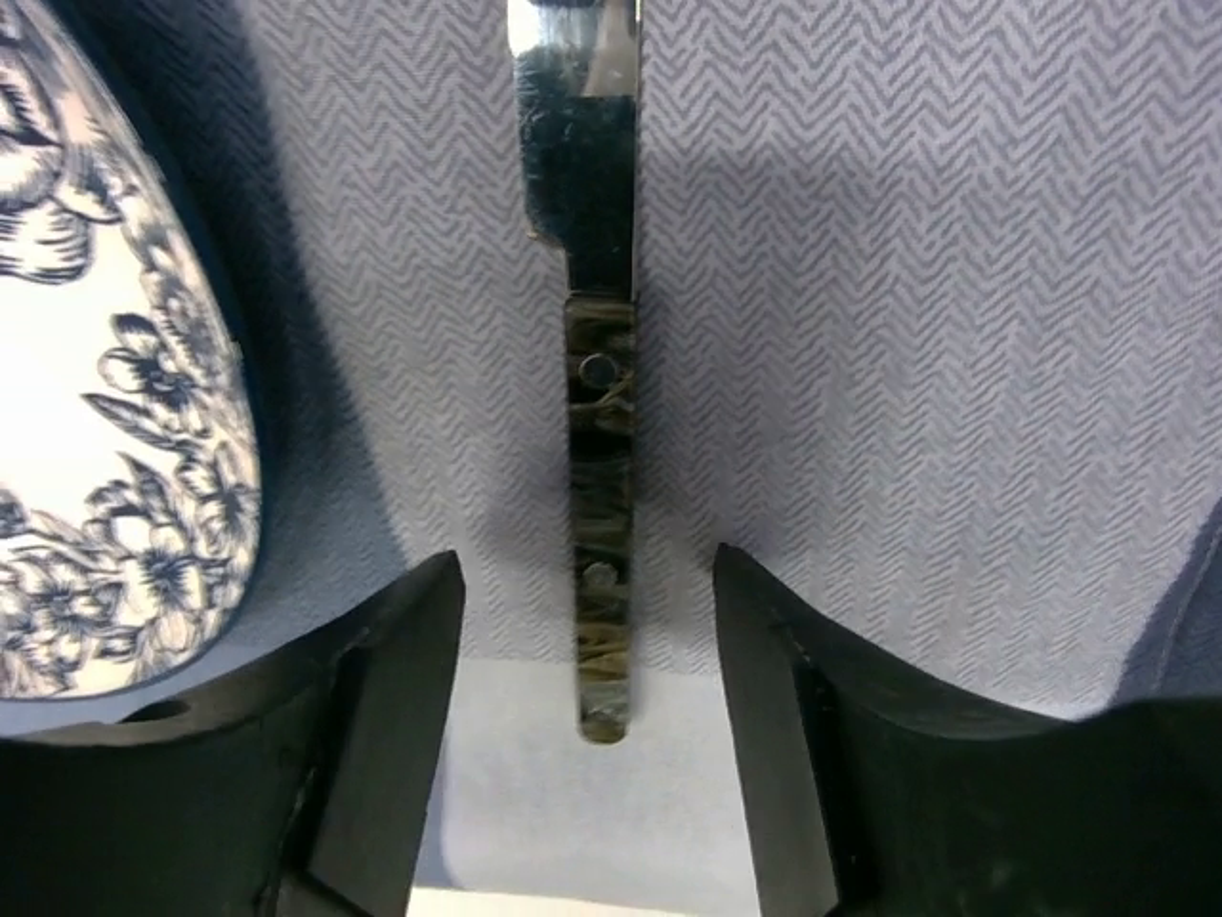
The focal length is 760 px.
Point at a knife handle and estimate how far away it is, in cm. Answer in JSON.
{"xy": [600, 325], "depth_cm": 12.1}
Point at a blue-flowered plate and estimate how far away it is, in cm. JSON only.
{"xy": [128, 457], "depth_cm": 15.6}
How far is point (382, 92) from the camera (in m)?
0.109
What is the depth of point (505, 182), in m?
0.114
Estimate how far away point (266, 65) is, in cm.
10.9
